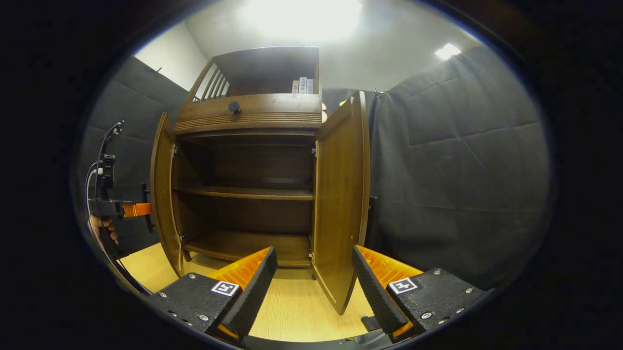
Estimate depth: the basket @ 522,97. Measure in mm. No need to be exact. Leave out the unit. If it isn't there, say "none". none
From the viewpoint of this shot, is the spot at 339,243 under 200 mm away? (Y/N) N
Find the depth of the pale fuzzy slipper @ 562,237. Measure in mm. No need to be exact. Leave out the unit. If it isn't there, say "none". none
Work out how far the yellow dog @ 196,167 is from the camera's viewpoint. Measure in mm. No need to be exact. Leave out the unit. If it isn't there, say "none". none
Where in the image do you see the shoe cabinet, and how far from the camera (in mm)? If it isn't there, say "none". 247,116, 430 mm
